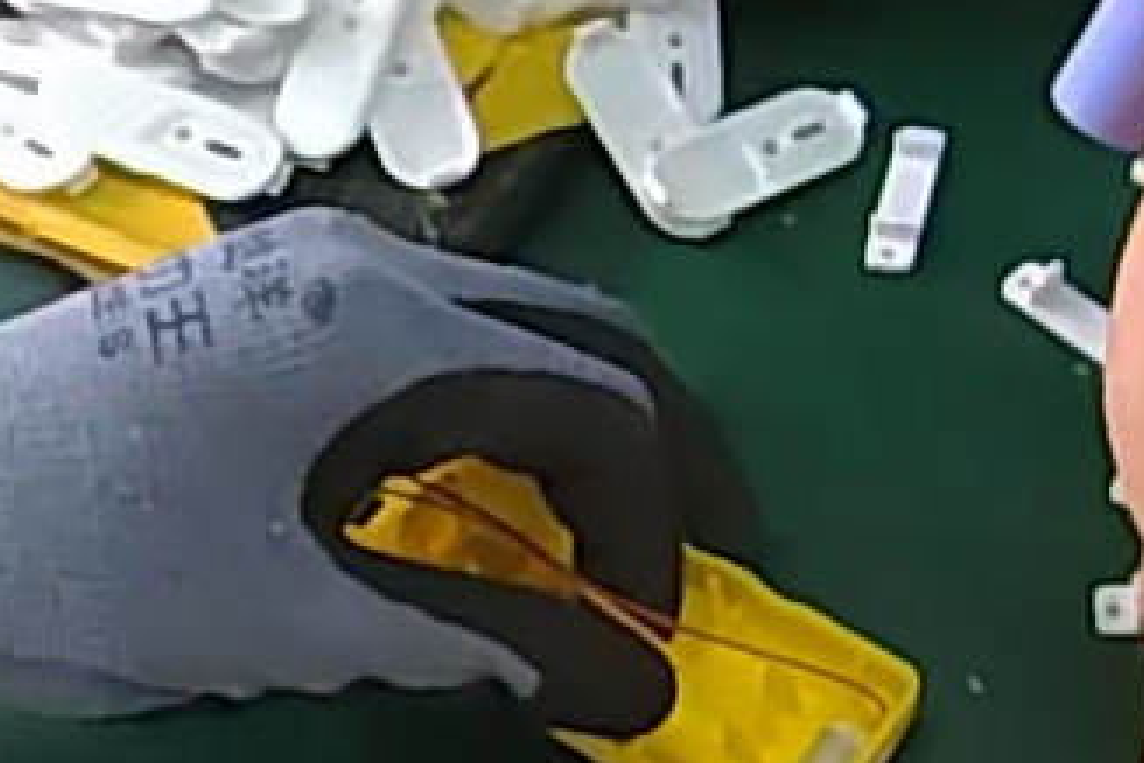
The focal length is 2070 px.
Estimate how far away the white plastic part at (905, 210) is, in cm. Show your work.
Endpoints: (924, 126), (882, 276)
Physical size ≈ 3.2 cm
Size in the image = √((924 - 882)² + (276 - 126)²) = 156 px
Distance from the camera = focal length × physical size / size in the image = 2070 × 3.2 / 156 = 42.5 cm
